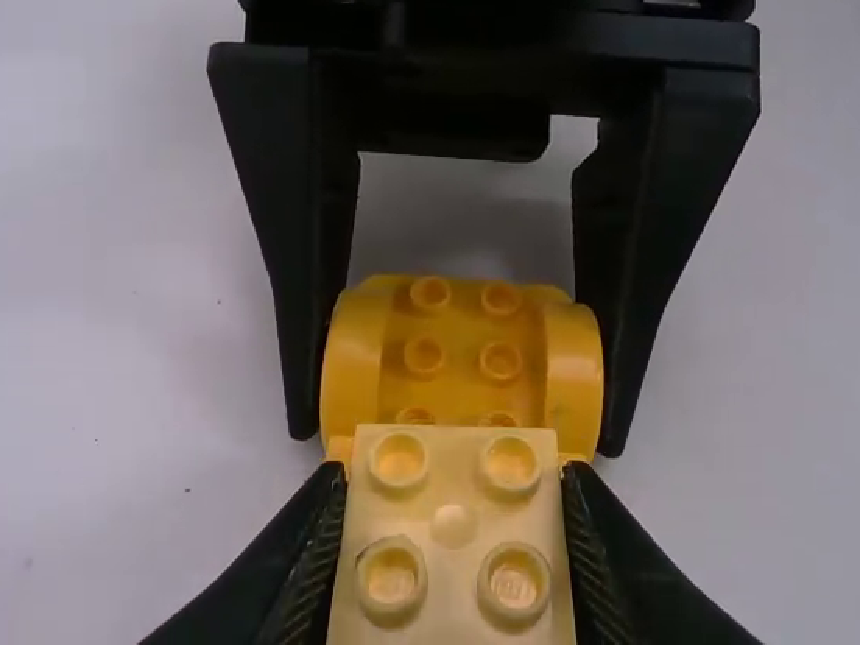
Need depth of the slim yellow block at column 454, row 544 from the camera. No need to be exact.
Approximately 4 inches.
